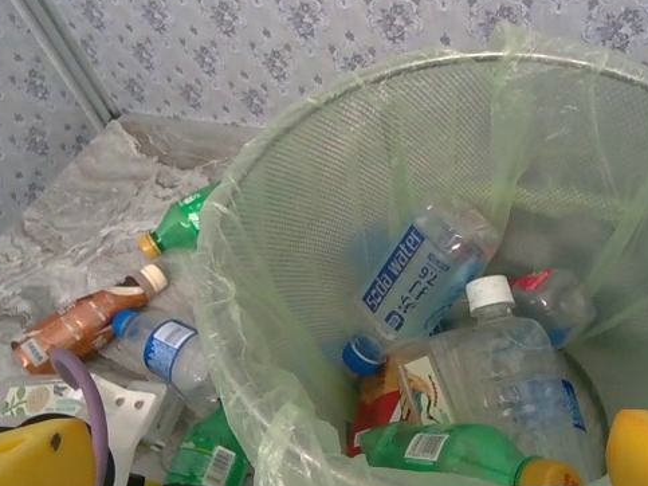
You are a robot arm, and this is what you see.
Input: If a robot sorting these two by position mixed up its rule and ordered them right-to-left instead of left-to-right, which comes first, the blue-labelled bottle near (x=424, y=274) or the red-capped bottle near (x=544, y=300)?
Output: the red-capped bottle
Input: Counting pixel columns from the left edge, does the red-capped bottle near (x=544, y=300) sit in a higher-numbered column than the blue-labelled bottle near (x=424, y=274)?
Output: yes
